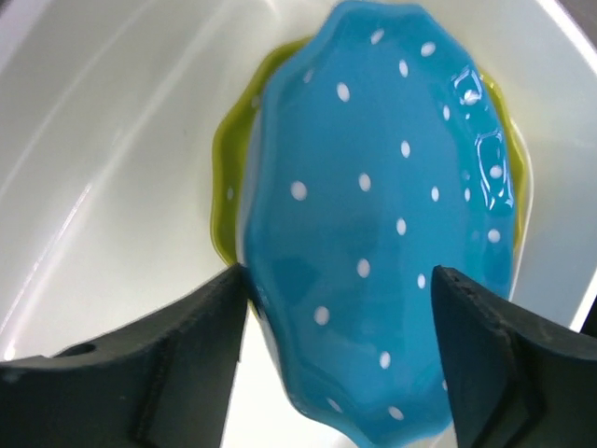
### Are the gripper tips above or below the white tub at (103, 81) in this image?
In the image, the gripper tips are below the white tub at (103, 81).

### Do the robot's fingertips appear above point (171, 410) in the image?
Yes.

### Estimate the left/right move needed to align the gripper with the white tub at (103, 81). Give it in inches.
Approximately 4.3 in to the left.

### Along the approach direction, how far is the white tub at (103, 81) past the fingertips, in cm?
8.2 cm from the fingertips.

